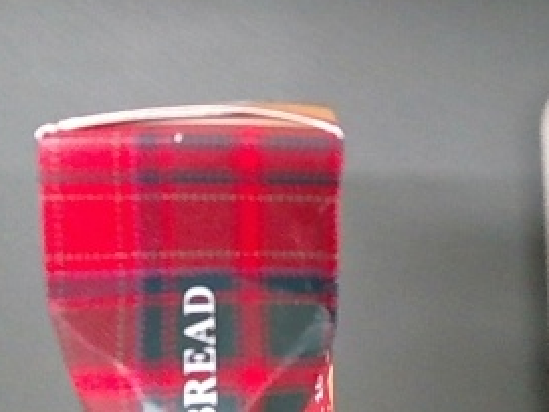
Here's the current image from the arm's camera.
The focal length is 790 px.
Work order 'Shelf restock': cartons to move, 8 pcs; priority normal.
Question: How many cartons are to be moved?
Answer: 8 pcs

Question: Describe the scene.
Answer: A red tartan package with dark green and blue bands stands out against a plain grey background. White letters reading "BREAD" run sideways up it, with the start of the text possibly cut off. A pale object is just visible at the right edge.

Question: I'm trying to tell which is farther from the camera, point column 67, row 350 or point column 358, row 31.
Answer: point column 358, row 31

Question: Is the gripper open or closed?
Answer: I can't tell, because the gripper's fingers aren't clearly visible.

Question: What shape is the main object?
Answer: Roughly rectangular, narrowing lower down

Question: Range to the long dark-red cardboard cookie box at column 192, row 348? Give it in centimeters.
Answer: 11.2

